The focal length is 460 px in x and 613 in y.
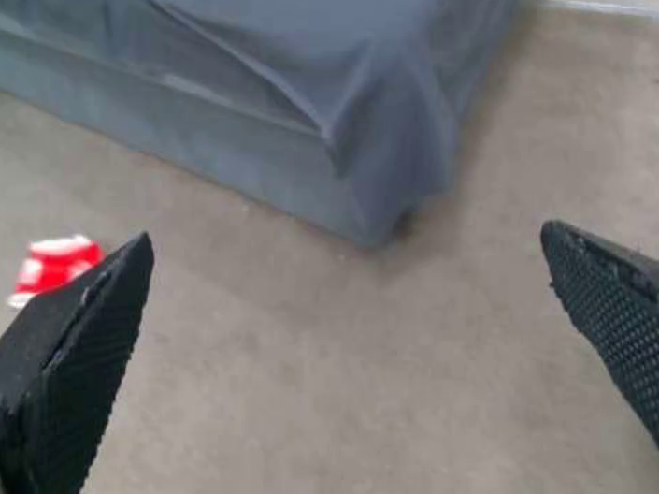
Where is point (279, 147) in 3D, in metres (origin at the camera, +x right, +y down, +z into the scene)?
(-0.077, -0.113, 0.692)

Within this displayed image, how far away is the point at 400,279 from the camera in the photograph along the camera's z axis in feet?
2.247

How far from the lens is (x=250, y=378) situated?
61.2 centimetres

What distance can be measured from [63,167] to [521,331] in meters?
0.909

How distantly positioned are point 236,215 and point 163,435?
32.0 centimetres

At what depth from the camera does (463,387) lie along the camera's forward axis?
0.577 metres

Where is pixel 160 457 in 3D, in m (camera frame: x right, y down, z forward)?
(-0.209, 0.193, 0.558)

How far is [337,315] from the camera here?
65.7 cm

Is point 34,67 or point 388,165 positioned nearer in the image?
point 388,165

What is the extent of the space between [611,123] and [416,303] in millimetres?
489

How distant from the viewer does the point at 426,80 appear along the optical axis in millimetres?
533

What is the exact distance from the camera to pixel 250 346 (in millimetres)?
640

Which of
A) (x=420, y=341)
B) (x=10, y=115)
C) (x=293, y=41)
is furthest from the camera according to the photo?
(x=10, y=115)

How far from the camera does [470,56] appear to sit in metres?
0.683

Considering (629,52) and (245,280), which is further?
(629,52)

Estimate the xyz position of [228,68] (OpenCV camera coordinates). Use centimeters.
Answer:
(-13.4, -17.6, 59.1)

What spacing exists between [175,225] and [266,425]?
0.361m

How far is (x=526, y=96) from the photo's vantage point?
36.24 inches

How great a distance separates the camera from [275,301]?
683 millimetres

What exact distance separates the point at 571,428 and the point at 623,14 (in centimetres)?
88.2

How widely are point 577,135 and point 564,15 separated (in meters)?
0.395

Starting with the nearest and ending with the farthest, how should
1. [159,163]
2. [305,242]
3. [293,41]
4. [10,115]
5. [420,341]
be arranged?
[293,41] → [420,341] → [305,242] → [159,163] → [10,115]

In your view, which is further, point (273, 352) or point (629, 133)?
point (629, 133)
